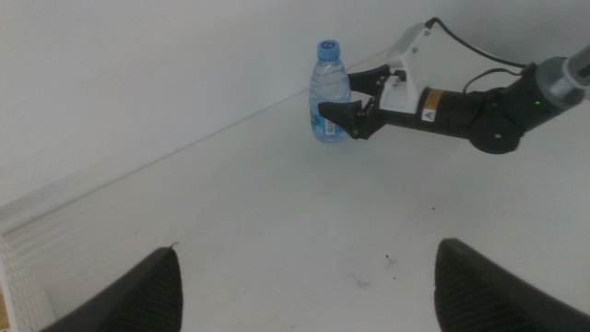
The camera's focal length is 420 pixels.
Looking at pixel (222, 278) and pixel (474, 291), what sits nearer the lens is pixel (474, 291).
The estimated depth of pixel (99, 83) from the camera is 56.7 cm.
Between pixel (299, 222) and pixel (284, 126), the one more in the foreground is pixel (299, 222).
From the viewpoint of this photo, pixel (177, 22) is 58.1 cm away.
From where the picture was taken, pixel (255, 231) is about 57.8 cm away.
